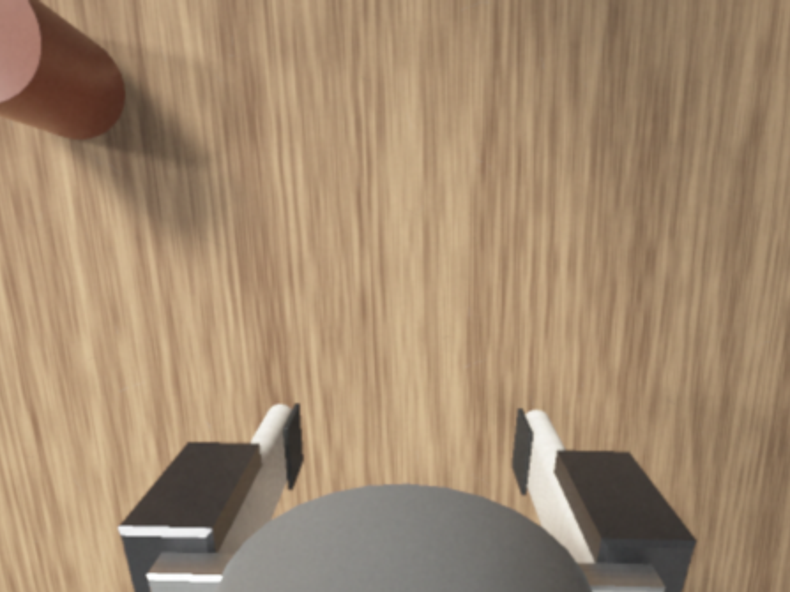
- the cylinder distance from viewpoint: 6.0 in
- the surface at (453,315) distance from viewpoint: 9.9 in
- the surface at (684,285) distance from viewpoint: 10.5 in
- sideways offset of the surface at (684,285) from fingertips: right 6.5 in
- L/R offset from the fingertips to the cylinder: left 5.4 in
- the surface at (453,315) left or right of hand: right
